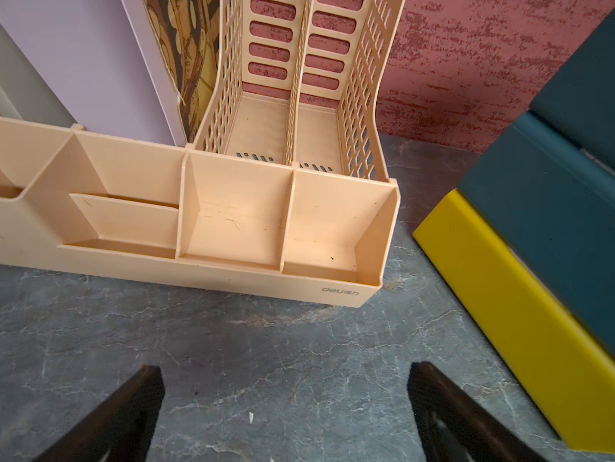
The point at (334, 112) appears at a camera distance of 42.6 cm.
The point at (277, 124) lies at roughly 38.3 cm from the camera.
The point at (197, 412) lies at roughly 17.9 cm from the camera.
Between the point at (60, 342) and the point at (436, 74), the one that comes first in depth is the point at (60, 342).
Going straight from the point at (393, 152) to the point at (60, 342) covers 43.3 cm.
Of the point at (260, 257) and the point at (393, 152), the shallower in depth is the point at (260, 257).
